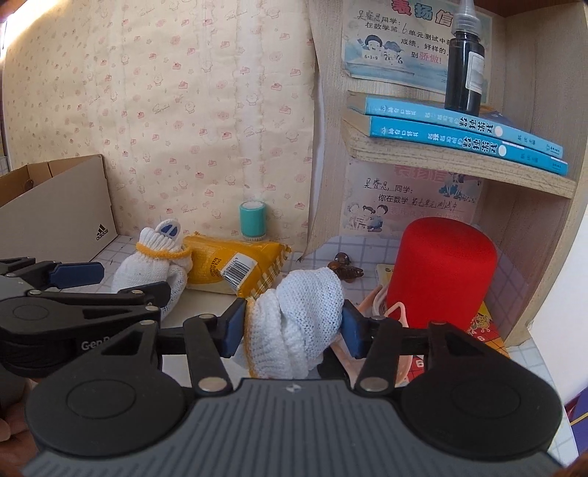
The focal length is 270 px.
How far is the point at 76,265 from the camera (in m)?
0.16

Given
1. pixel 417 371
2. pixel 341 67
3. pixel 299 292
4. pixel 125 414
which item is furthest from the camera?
pixel 341 67

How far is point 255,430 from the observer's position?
4.2 cm

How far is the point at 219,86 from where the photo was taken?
22.8 centimetres

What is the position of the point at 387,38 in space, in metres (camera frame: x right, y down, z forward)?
(0.077, -0.167, 0.174)

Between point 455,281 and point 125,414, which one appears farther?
point 455,281

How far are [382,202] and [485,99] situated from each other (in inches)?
5.77

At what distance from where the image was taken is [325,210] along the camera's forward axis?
26.1 cm

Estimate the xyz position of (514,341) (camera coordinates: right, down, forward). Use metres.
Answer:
(0.193, 0.090, 0.171)

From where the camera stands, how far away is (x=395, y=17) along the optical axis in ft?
0.53

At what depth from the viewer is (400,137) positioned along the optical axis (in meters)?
0.11

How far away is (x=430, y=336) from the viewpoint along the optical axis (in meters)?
0.08

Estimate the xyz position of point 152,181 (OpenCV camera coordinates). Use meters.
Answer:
(-0.169, -0.069, 0.290)

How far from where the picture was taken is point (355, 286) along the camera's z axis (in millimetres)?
260

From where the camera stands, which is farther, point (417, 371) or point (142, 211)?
point (142, 211)

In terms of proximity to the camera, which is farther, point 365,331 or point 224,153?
point 224,153

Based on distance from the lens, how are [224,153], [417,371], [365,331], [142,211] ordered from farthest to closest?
[142,211], [224,153], [417,371], [365,331]

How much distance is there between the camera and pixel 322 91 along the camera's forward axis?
217 mm

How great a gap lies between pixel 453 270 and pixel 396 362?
4.30 inches

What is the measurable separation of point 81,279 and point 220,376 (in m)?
0.18

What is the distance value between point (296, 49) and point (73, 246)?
31.9 cm

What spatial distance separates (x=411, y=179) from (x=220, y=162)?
0.620 ft

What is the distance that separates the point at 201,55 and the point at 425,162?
9.03 inches
